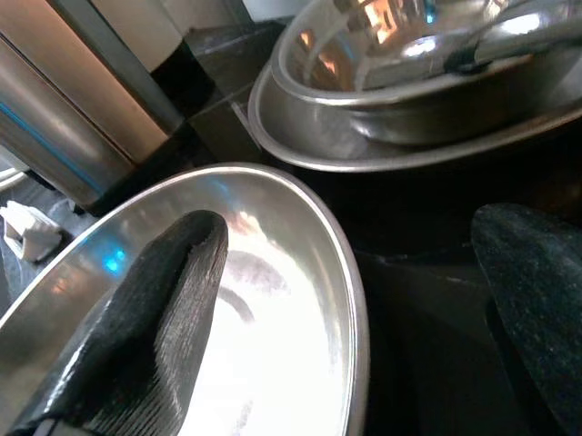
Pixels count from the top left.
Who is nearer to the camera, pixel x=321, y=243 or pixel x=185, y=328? Pixel x=185, y=328.
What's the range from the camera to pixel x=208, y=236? 8.4 cm.
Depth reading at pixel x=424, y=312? 12.2 cm.
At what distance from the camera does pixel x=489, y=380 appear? 10.1 cm.
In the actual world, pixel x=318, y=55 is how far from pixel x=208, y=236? 13.4 cm.
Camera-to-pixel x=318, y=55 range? 18.2 cm.
